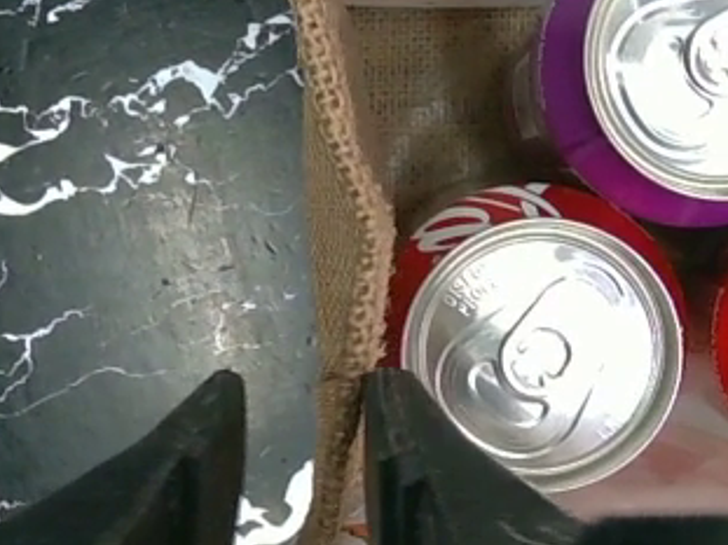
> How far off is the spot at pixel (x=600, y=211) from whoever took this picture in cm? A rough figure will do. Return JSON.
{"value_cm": 18}
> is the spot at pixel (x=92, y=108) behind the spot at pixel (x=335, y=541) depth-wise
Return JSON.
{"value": true}
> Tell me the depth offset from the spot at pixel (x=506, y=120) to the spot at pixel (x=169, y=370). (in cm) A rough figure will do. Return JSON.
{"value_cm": 5}
